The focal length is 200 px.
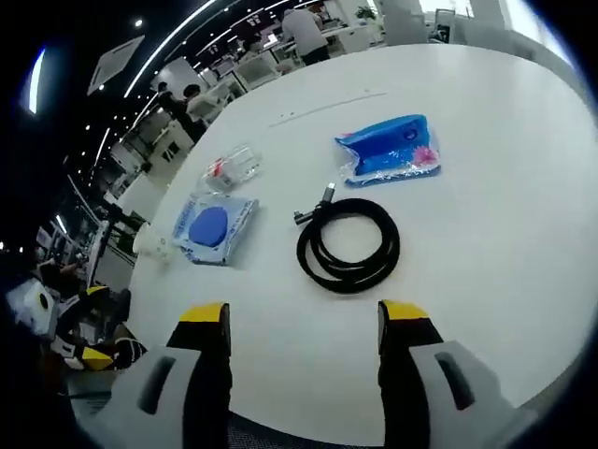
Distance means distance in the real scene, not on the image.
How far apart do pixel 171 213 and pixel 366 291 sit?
0.525 m

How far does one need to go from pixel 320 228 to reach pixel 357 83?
441mm

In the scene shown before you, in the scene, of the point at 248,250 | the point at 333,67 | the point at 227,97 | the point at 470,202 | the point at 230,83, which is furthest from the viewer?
the point at 230,83

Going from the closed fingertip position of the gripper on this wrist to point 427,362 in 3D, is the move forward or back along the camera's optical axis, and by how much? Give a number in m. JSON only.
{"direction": "back", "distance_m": 0.078}

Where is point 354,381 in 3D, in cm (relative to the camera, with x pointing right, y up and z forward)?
(4.6, -14.1, 12.6)

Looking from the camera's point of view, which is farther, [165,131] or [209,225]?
[165,131]

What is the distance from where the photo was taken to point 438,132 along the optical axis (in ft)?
0.745

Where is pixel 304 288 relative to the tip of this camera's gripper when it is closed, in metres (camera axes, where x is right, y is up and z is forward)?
(-0.009, -0.016, 0.071)

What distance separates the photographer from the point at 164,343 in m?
0.232

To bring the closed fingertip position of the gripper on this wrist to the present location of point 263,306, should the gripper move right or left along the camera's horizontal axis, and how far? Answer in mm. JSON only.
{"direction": "left", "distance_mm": 54}

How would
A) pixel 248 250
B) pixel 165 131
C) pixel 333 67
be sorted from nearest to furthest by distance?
pixel 248 250 → pixel 333 67 → pixel 165 131

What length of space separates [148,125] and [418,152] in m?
6.338

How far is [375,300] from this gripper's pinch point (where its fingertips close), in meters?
0.067

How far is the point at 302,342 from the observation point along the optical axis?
0.166 meters

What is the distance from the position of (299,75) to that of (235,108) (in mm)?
337

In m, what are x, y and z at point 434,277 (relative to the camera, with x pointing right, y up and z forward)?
(0.121, -0.052, 0.145)

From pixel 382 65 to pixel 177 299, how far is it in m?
0.811

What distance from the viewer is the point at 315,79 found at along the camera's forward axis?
565mm

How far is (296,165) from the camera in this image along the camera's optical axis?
1.045ft

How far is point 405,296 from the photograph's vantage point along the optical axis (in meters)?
0.150

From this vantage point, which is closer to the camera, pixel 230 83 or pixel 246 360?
pixel 246 360

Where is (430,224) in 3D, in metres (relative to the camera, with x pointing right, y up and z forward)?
(0.132, -0.005, 0.173)

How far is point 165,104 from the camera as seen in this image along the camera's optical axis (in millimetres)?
2355

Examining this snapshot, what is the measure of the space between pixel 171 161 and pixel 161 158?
0.661m

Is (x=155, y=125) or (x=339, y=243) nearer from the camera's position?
(x=339, y=243)

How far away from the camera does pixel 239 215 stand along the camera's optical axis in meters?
0.284

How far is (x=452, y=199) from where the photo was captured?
172 mm
